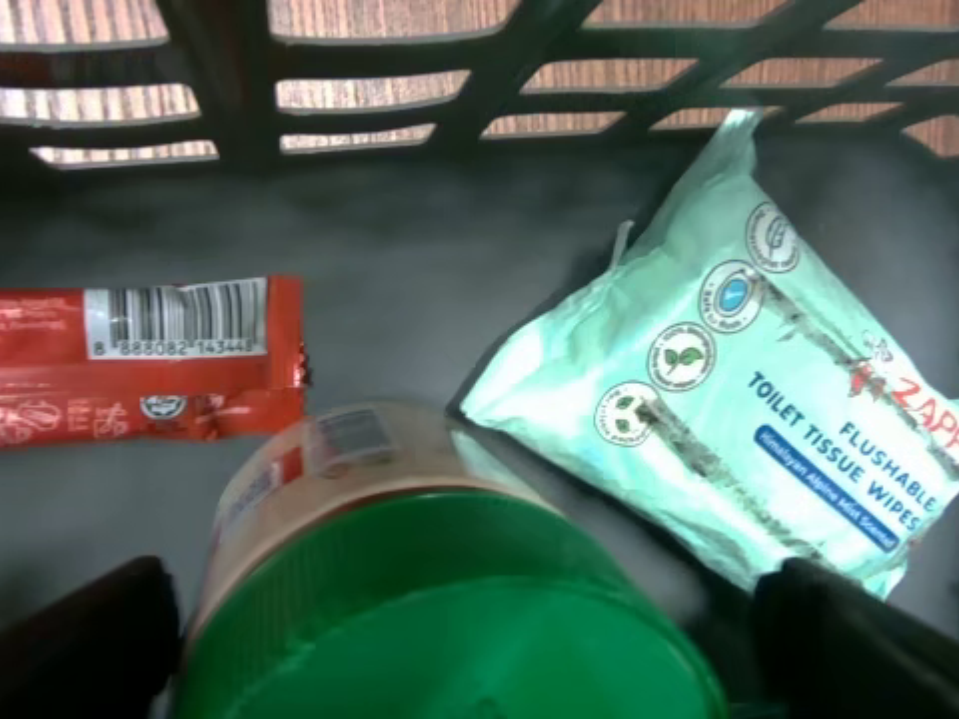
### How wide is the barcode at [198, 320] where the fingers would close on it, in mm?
13 millimeters

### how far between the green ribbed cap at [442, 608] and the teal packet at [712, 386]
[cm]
9 centimeters

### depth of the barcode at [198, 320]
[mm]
124 millimeters

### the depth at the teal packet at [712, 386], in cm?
13 centimeters

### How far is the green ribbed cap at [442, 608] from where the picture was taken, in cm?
7 centimeters

